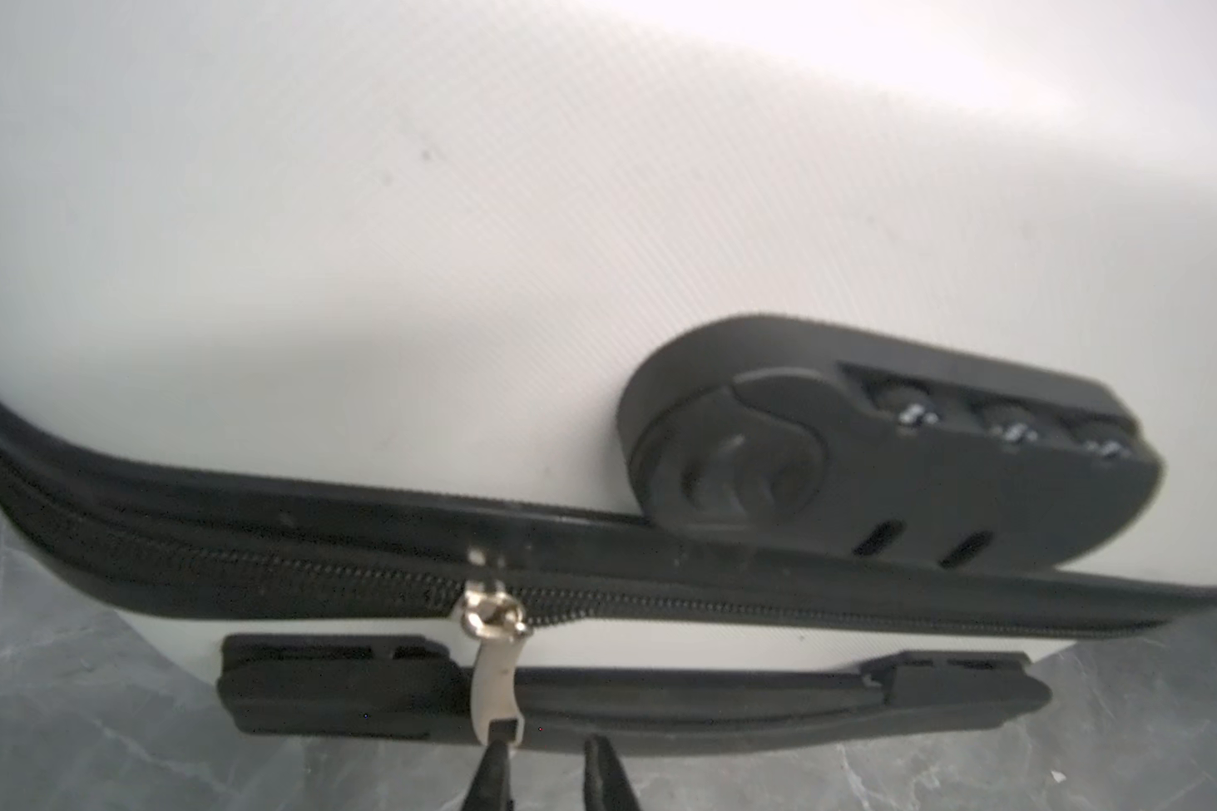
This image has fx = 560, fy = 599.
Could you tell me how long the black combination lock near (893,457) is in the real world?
about 3.2 in
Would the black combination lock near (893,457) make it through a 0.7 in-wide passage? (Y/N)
N
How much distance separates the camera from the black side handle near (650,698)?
about 5.5 in
